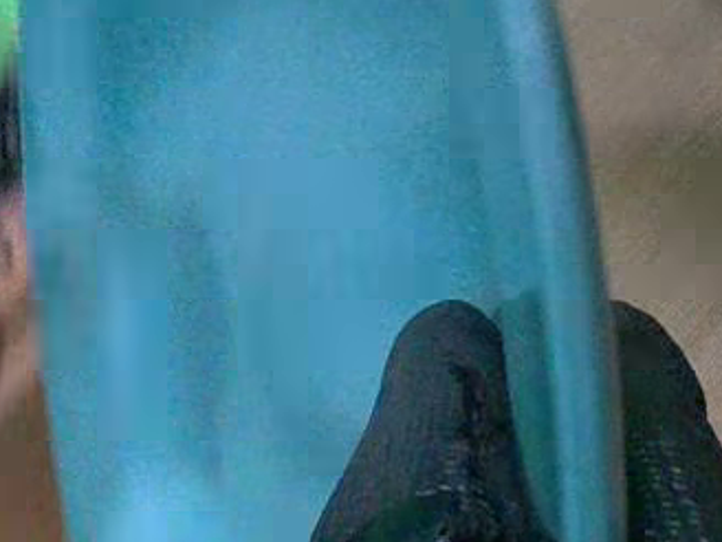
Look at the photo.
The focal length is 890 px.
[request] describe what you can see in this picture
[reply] a big smooth teal-blue object with a curved edge fills most of the view, and two dark rounded fingertips sit on either side of its right edge. the background is a blurry brownish surface, with a bit of bright green and some dark and pinkish patches along the left side.
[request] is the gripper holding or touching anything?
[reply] yes, its dark fingers seem to be gripping the edge of a smooth blue object.
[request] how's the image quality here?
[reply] blurry, grainy and blocky
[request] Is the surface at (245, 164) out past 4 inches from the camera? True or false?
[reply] True
